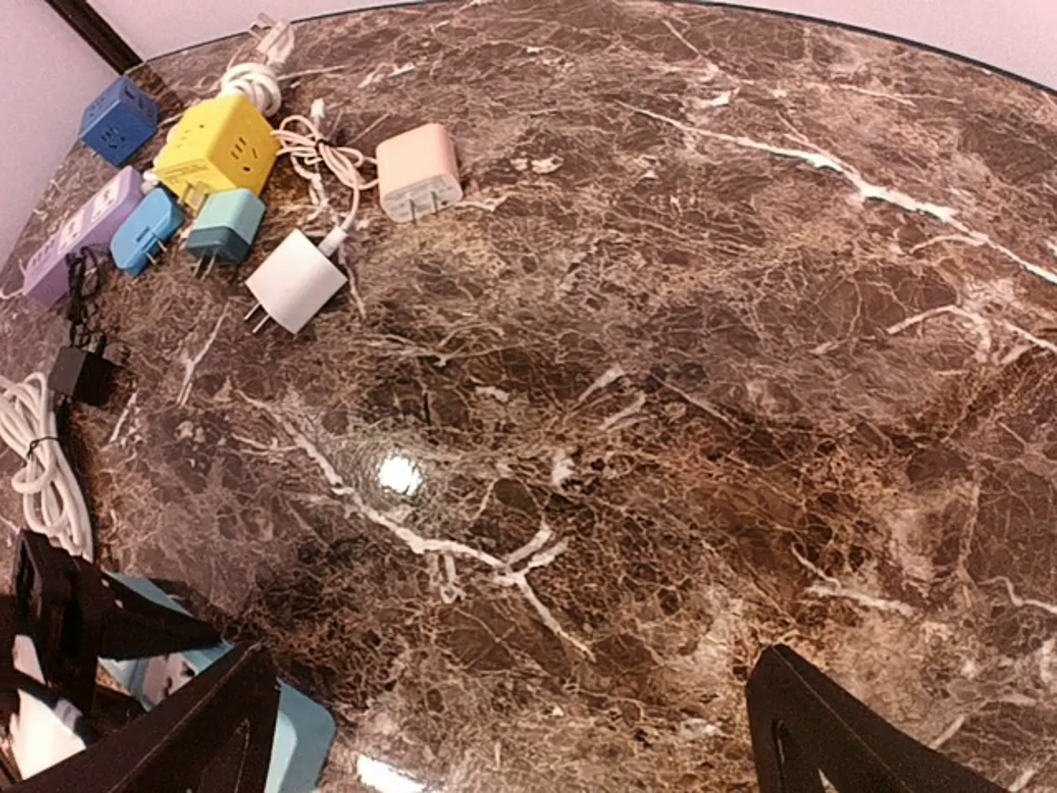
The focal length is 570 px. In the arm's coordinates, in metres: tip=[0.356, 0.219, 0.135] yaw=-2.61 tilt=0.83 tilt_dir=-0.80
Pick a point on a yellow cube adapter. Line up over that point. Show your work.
Yellow cube adapter: at (222, 147)
Going straight down, the gripper lands at: (596, 638)
Gap right in the picture ≈ -0.208 m
Gap up in the picture ≈ 0.270 m
Picture right, in the arm's axes = (cos(yaw), sin(yaw)) = (cos(-2.61), sin(-2.61)) = (-0.862, -0.507)
Picture up, in the arm's axes = (-sin(yaw), cos(yaw)) = (0.507, -0.862)
Move = gap right × picture right + gap up × picture up = -0.208 × (-0.862, -0.507) + 0.270 × (0.507, -0.862) = (0.316, -0.127) m
New position = tip + move = (0.356, 0.219) + (0.316, -0.127) = (0.672, 0.092) m
Distance to move = √(0.316² + (-0.127)²) = 0.341 m
Lined up to begin with (within 0.02 m)? 0.341 ≥ 0.02, so no
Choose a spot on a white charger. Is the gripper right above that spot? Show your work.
White charger: at (294, 281)
Going straight down, the gripper lands at: (596, 638)
Gap right in the picture ≈ -0.141 m
Gap up in the picture ≈ 0.168 m
Picture right, in the arm's axes = (cos(yaw), sin(yaw)) = (cos(-2.61), sin(-2.61)) = (-0.862, -0.507)
Picture up, in the arm's axes = (-sin(yaw), cos(yaw)) = (0.507, -0.862)
Move = gap right × picture right + gap up × picture up = -0.141 × (-0.862, -0.507) + 0.168 × (0.507, -0.862) = (0.207, -0.073) m
New position = tip + move = (0.356, 0.219) + (0.207, -0.073) = (0.563, 0.146) m
Distance to move = √(0.207² + (-0.073)²) = 0.219 m
Lined up (within 0.02 m)? 0.219 ≥ 0.02, so no
